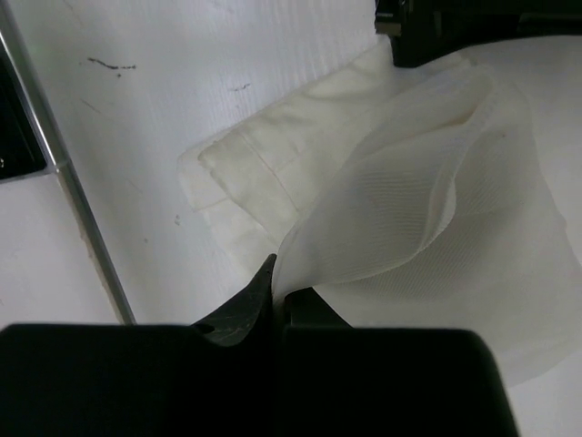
what's the real distance the point at x=465, y=29 to the point at x=134, y=198
Measure in inches. Answer: About 10.3 inches.
What depth would a depth sensor at the camera report for the point at x=465, y=29? Measure in inches. Answer: Around 6.3 inches.
The point at x=154, y=230 and the point at x=19, y=331: distance? Measure in inches. Answer: That's roughly 11.2 inches.
Quick sanity check: the point at x=437, y=248 more than 3.6 inches out from the camera? Answer: Yes.
Is it the case that the point at x=19, y=331 is closer to the camera than the point at x=188, y=252? Answer: Yes.
